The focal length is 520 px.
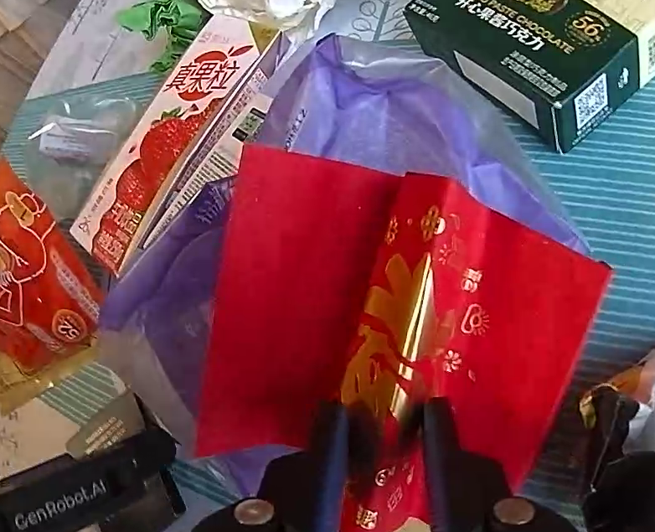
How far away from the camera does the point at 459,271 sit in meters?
0.105

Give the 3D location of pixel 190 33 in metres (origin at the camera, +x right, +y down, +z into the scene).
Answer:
(-0.084, -0.137, 0.279)

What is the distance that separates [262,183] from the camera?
0.118m

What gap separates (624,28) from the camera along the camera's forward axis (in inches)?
6.09

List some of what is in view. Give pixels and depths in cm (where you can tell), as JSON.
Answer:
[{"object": "green chocolate box", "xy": [558, 15], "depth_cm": 16.7}, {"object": "purple plastic bag", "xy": [399, 116]}, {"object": "red envelope", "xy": [315, 267], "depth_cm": 12.3}]

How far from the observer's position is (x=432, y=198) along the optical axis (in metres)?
0.102

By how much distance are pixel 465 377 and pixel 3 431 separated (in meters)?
0.328

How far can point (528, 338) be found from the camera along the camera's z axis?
0.351 ft

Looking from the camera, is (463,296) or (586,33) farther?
(586,33)

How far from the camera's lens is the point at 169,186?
221mm

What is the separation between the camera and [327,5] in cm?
26.1

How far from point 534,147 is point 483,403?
120mm

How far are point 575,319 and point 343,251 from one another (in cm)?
5.5

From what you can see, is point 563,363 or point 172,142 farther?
point 172,142

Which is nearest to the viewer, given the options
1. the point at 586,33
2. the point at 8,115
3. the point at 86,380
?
the point at 586,33

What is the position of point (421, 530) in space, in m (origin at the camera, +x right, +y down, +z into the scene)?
(0.027, 0.080, 0.139)

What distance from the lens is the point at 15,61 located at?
118.3 centimetres

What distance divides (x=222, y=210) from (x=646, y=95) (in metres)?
0.172
